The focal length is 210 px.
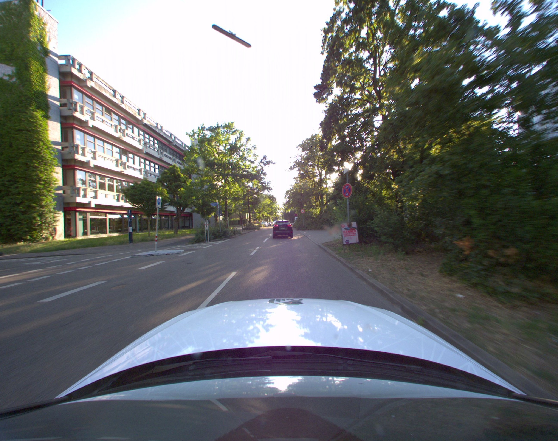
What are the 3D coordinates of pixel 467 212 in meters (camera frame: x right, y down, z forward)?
(3.35, -0.11, 3.80)

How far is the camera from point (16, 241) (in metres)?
17.7

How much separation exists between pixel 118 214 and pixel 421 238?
108 ft

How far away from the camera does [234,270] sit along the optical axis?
671 centimetres

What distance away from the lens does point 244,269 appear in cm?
685

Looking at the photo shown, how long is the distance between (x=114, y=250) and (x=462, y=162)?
1931 centimetres

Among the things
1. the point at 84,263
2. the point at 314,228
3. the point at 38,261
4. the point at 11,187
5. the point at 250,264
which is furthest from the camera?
the point at 314,228

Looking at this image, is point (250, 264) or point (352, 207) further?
point (352, 207)

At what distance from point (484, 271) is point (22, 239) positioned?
2882cm

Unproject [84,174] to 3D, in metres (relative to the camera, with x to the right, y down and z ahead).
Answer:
(-21.36, -4.81, 22.51)

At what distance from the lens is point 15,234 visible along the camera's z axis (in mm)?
17133

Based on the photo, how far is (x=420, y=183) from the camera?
4.40 metres

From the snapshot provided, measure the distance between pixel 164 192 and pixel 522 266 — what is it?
74.4 feet

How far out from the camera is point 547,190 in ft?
10.4

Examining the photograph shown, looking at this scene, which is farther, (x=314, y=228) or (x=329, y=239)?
(x=314, y=228)

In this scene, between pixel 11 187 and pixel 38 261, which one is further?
pixel 11 187

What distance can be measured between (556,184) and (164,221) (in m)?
52.0

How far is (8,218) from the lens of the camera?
1702 cm

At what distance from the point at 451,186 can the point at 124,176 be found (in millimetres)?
34221

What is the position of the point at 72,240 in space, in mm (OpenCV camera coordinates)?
(-21486, 2105, 21259)

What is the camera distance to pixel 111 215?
100 feet

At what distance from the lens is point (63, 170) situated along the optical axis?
21.4 meters

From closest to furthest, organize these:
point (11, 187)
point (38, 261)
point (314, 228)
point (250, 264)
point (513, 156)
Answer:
point (513, 156) < point (250, 264) < point (38, 261) < point (11, 187) < point (314, 228)
